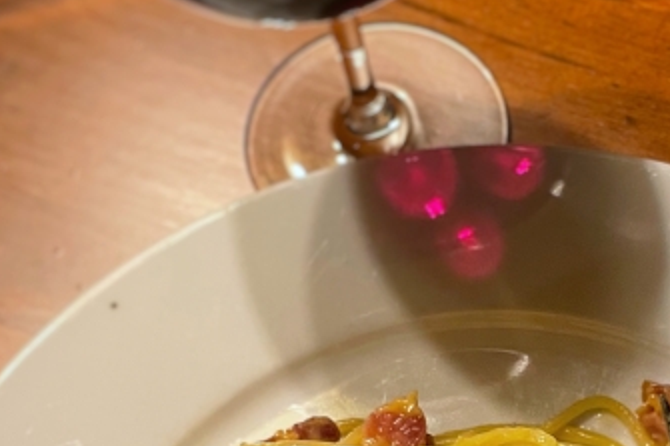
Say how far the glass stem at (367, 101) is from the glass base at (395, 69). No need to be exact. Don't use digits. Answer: Three centimetres
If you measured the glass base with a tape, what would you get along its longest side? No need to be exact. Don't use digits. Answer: Seven centimetres
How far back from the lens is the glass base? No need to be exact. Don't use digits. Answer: Fifty-one centimetres
